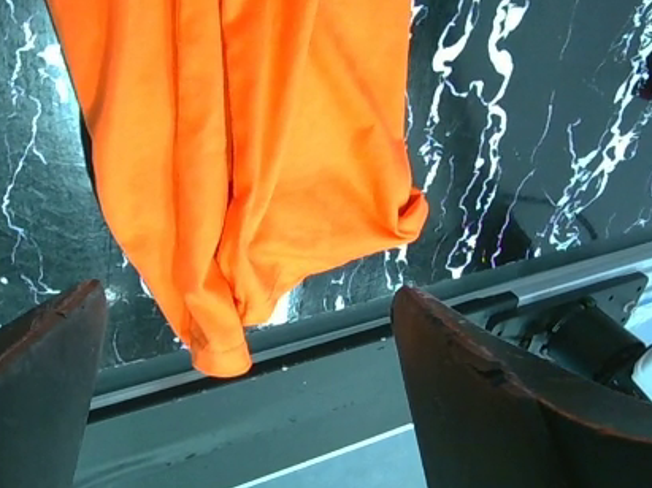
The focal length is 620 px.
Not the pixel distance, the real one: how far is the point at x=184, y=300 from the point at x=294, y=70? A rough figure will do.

Around 14 centimetres, point to point.

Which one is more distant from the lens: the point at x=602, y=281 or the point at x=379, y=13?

The point at x=602, y=281 lies farther out.

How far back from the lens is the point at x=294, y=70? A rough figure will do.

Estimated at 29 centimetres.

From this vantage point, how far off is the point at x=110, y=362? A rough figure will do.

The camera is 37 centimetres from the point at x=110, y=362.

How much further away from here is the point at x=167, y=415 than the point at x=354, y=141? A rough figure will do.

Close to 7 centimetres.

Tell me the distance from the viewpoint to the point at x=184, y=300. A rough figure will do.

34 centimetres or so.

